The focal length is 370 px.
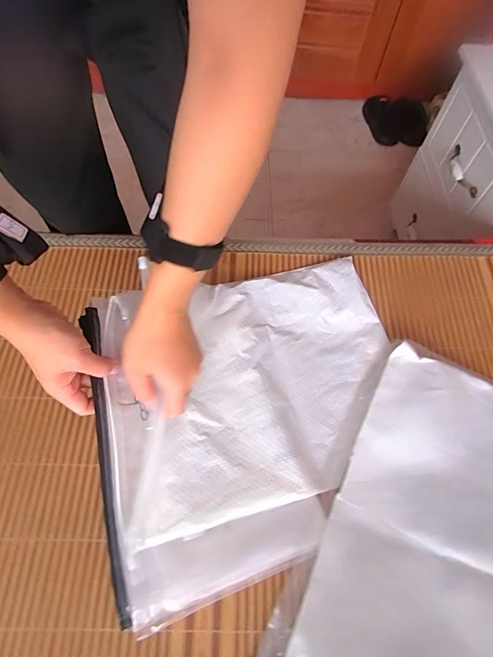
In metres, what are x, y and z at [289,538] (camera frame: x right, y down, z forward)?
(0.045, 0.221, 0.393)

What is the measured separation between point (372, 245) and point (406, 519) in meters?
0.385

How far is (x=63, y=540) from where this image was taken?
15.92 inches

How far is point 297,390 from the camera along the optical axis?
478mm

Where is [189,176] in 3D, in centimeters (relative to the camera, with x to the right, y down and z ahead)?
(-4.2, -11.2, 27.4)

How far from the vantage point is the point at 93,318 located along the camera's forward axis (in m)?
0.382

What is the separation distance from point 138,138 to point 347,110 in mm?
1174

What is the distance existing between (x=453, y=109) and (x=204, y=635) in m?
0.997

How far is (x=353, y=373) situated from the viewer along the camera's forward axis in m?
0.499

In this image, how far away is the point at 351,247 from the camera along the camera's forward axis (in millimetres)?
586

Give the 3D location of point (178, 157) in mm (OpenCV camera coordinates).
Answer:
(-50, -127, 277)

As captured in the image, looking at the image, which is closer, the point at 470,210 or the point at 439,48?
the point at 470,210

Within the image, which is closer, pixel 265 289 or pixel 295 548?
pixel 295 548

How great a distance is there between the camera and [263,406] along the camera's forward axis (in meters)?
0.457

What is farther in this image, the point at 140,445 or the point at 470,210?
the point at 470,210

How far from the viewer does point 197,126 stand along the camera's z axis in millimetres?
255

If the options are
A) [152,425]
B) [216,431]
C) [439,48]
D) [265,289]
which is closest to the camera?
[152,425]

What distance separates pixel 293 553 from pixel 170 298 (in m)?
0.292

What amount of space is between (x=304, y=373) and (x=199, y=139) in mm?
319

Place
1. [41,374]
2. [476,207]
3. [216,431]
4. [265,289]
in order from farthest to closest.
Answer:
[476,207]
[265,289]
[216,431]
[41,374]

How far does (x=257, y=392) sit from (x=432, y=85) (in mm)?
1307

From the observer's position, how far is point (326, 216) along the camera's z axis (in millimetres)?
1166

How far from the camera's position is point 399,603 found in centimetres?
38.0
